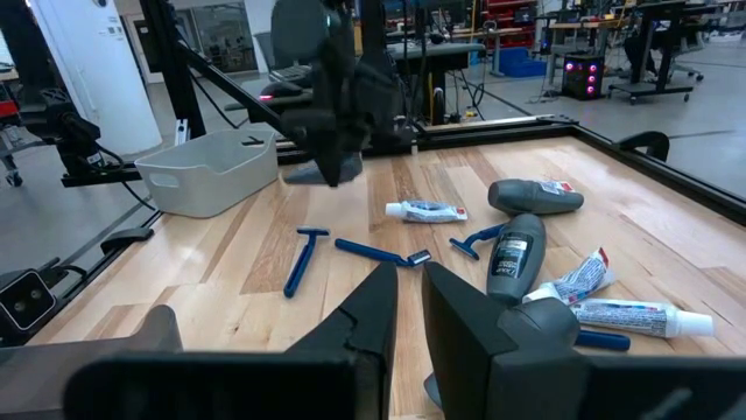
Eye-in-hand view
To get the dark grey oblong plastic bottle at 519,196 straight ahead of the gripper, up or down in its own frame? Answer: For pointing at the dark grey oblong plastic bottle at 519,196, the required vertical shift in the gripper frame is down.
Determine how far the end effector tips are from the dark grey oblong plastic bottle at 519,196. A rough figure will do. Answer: Around 0.38 m to the dark grey oblong plastic bottle at 519,196.
